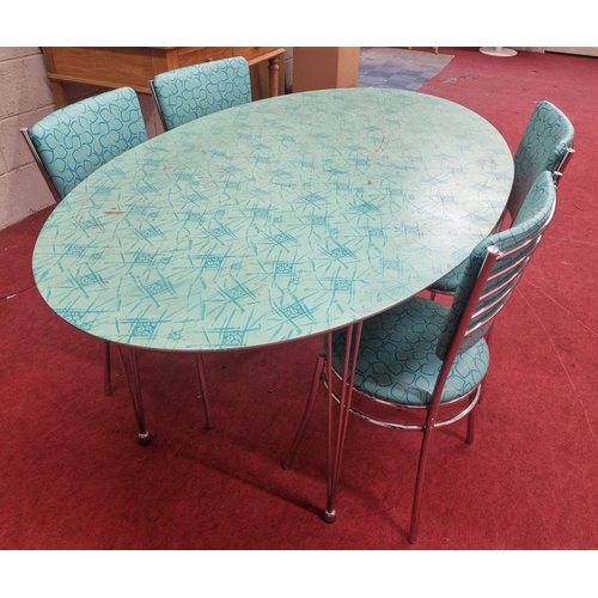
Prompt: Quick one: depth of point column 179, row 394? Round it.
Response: Somewhere near 274 centimeters.

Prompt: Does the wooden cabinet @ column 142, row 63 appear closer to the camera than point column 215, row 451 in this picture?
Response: No

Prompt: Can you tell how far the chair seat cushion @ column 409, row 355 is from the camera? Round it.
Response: Around 220 centimeters.

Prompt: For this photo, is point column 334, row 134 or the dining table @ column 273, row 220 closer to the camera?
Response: The dining table @ column 273, row 220 is closest.

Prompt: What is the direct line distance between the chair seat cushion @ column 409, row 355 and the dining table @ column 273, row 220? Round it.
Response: It comes to 52 centimeters.

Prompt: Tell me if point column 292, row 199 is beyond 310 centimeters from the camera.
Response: No

